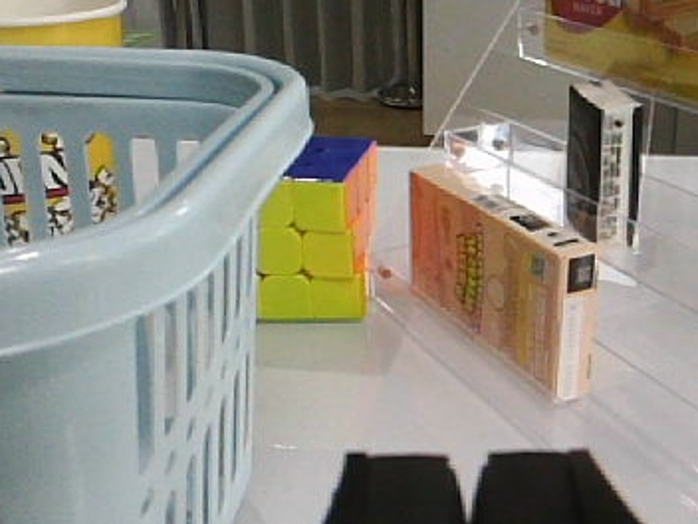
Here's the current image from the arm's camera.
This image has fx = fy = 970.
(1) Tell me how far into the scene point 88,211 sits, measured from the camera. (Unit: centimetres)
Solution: Roughly 42.3 centimetres
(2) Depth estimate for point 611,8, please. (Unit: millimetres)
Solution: Roughly 518 millimetres
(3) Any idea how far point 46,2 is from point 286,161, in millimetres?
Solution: Roughly 372 millimetres
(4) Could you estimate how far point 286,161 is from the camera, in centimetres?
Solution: Roughly 32.1 centimetres
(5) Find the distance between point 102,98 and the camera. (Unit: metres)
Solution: Roughly 0.409 metres
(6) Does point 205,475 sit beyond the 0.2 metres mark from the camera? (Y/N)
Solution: Y
